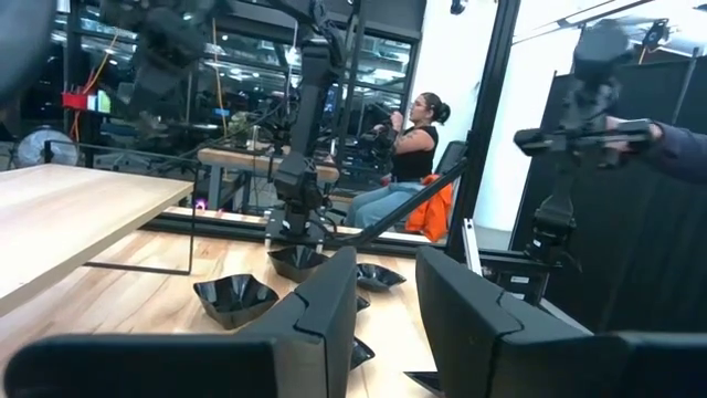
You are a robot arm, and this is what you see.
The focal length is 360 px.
> Would you say point (657,198) lies more than 90 centimetres from where the camera is? Answer in JSON.
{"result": true}
> Measure how far point (466,100) and point (85,143) are from each other. Give it in cm. Answer in JSON.
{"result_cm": 412}
> Estimate the distance that separates point (685,259) and point (558,83). Give it in cm. Answer in JSON.
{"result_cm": 151}
> Could you figure out which of point (466,100) and point (19,314) is farther away? Answer in JSON.
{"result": "point (466,100)"}
> Distance from camera: which is greater, point (539,292) or point (558,83)? Answer in JSON.
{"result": "point (558,83)"}
